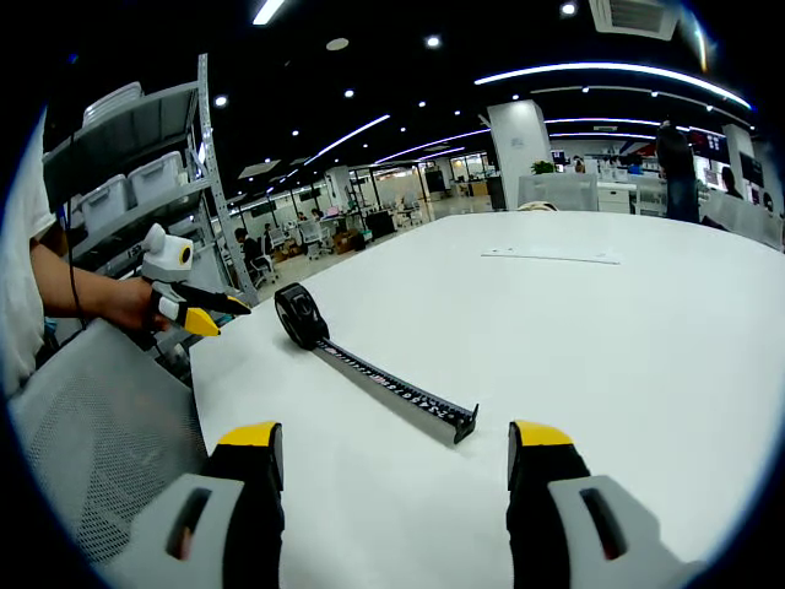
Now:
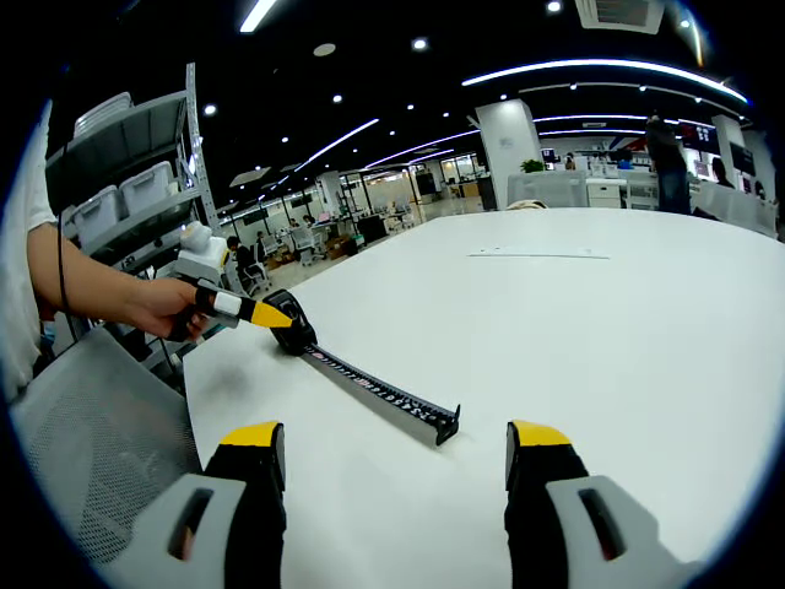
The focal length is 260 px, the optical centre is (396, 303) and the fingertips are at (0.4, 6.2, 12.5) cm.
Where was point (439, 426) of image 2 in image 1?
[458, 425]
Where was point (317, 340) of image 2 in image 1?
[329, 335]
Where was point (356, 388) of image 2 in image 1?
[371, 384]
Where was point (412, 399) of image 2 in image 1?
[429, 397]
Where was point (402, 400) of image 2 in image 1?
[419, 398]
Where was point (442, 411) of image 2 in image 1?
[459, 409]
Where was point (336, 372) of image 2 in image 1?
[351, 368]
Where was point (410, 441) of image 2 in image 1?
[426, 439]
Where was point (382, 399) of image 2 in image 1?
[398, 396]
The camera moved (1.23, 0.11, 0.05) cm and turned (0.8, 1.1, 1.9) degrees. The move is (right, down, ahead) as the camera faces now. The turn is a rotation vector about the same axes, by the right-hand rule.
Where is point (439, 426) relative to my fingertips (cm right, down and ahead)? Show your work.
In image 1: (458, 425)
Lens distortion: too large to triangulate
Depth ≈ 15.9 cm
Right of the camera ≈ 2.9 cm
Down from the camera ≈ 8.2 cm
From the fingertips = (right, down, depth) − fingertips = (2.9, 8.2, 15.9) − (0.4, 6.2, 12.5) = (2.5, 2.0, 3.4) cm
Between the fingers? no
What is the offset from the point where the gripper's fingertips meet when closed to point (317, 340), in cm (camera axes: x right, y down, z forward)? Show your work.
In image 1: (329, 335)
Lens distortion: small
Without the rotation = (329, 335) rotated by (-0.8, -1.1, -1.9) degrees = (325, 341)
Disparity in x = 325 − 317 = 8 px, too small to triangulate
Depth ≈ 35.0 cm
Right of the camera ≈ -11.1 cm
Down from the camera ≈ 5.2 cm
From the fingertips = (right, down, depth) − fingertips = (-11.1, 5.2, 35.0) − (0.4, 6.2, 12.5) = (-11.5, -1.0, 22.5) cm
Between the fingers? no
